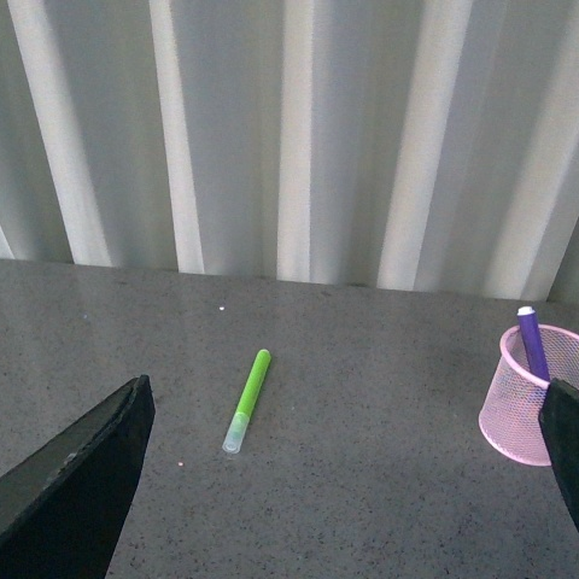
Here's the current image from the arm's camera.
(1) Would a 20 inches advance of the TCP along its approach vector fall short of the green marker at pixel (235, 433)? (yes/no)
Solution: No
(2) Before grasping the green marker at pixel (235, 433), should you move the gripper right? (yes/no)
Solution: No
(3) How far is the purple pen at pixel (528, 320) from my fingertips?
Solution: Approx. 38.0 centimeters
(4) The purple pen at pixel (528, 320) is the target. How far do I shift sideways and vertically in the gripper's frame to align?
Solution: Right: 19.6 centimeters, down: 16.2 centimeters
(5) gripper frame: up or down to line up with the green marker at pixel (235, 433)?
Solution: Down
